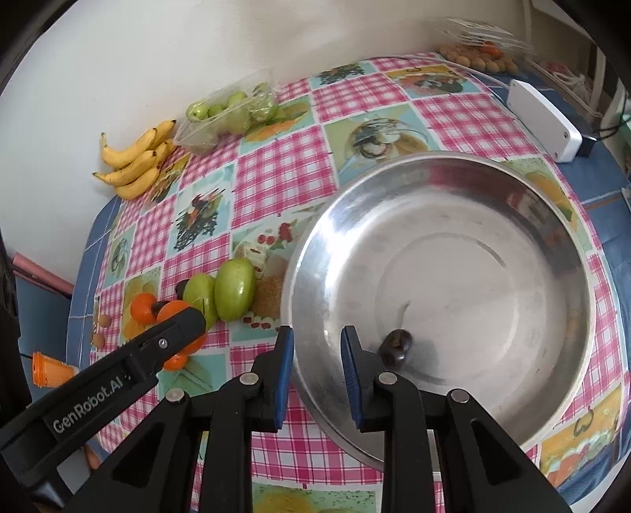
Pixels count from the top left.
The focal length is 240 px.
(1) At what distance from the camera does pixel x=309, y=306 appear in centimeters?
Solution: Approx. 17.6 cm
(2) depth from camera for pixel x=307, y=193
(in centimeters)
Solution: Approx. 23.8 cm
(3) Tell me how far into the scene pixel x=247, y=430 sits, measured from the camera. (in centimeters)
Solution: Approx. 5.8 cm
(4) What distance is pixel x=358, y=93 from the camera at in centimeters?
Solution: Approx. 27.6 cm
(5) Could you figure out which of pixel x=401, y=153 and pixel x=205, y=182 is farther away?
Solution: Pixel x=205, y=182
